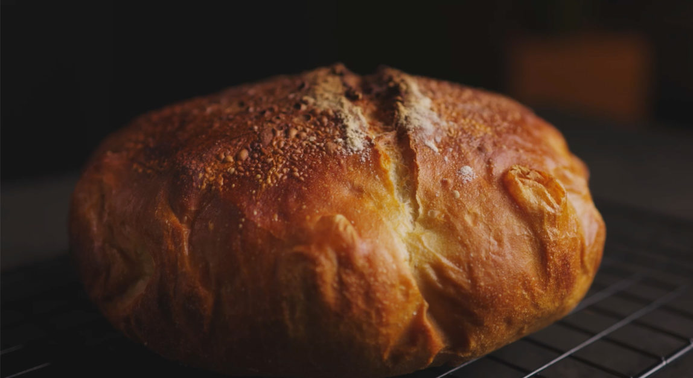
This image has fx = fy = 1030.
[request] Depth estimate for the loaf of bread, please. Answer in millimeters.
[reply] 387
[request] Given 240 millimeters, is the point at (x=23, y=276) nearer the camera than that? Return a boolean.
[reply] False
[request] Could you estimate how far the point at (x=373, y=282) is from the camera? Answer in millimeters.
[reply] 387
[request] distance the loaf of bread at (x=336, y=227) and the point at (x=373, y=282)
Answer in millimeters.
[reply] 25
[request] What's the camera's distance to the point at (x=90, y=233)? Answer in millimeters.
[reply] 443
